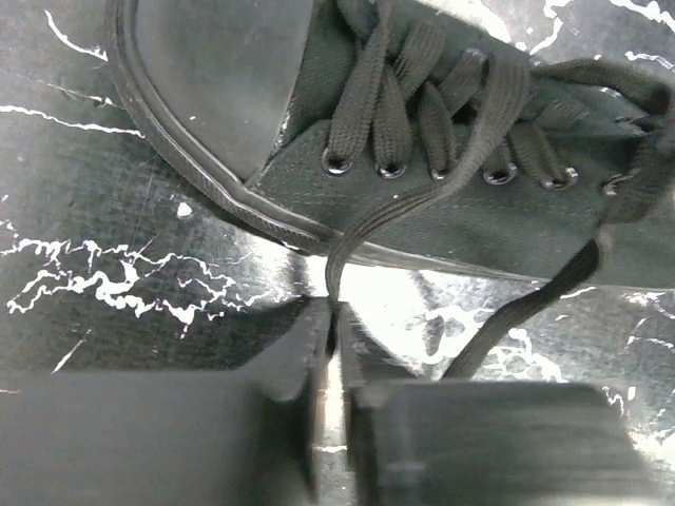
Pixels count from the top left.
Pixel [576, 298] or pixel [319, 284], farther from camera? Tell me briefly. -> As for pixel [576, 298] and pixel [319, 284], the farther away is pixel [576, 298].
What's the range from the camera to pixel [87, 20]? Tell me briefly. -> The estimated depth of pixel [87, 20] from the camera is 135 mm.
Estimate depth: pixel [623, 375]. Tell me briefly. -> The distance from the camera to pixel [623, 375] is 204 mm.
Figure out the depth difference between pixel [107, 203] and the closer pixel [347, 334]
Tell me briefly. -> Compared with pixel [347, 334], pixel [107, 203] is farther from the lens by 31 mm.
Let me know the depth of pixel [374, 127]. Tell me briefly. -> Looking through the camera, pixel [374, 127] is about 113 mm away.
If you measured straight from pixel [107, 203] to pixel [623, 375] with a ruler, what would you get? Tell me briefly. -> Measured in 3D, the distance from pixel [107, 203] to pixel [623, 375] is 243 mm.
